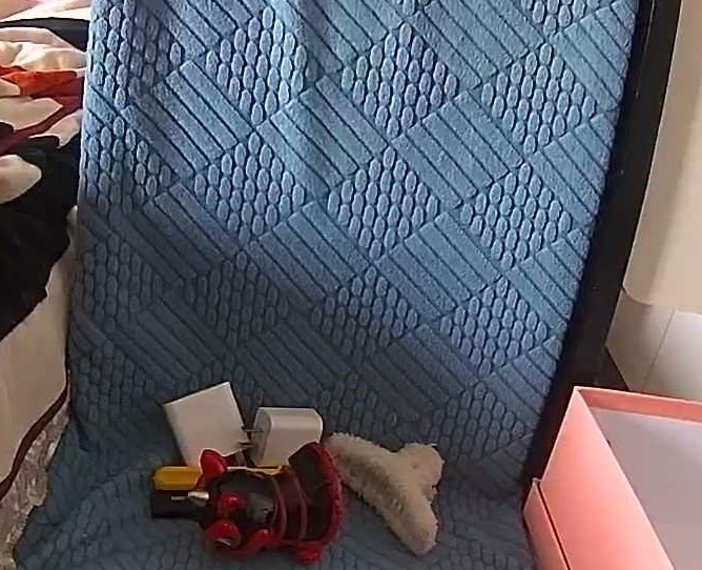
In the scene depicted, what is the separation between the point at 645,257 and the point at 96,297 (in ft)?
1.277

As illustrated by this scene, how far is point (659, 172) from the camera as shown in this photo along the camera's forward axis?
51.9cm

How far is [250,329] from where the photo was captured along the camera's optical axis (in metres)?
0.559

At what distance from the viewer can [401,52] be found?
496mm

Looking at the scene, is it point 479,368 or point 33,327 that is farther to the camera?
point 479,368

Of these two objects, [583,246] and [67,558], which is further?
[583,246]

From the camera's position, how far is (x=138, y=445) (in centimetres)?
56.0

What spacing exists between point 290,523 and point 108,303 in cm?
19.9

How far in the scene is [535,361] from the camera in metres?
0.557

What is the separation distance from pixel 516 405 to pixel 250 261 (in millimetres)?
219

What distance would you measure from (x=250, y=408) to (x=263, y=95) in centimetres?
23.0

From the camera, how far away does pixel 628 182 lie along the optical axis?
511 millimetres

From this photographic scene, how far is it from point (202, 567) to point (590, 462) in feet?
0.865

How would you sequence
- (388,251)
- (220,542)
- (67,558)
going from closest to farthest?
(67,558), (220,542), (388,251)

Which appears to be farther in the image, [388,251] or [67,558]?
[388,251]

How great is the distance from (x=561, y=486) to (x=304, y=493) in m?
0.187

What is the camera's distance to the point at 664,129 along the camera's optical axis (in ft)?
1.670

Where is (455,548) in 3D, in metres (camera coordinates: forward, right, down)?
(0.534, 0.077, 0.184)

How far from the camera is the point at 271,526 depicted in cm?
47.2

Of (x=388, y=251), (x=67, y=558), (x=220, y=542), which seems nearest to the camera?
(x=67, y=558)

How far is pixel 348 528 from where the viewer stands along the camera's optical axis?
537 mm

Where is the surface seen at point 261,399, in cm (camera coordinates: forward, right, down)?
(57.7, -6.6, 8.4)

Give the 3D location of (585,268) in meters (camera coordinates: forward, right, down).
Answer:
(0.538, 0.165, -0.015)
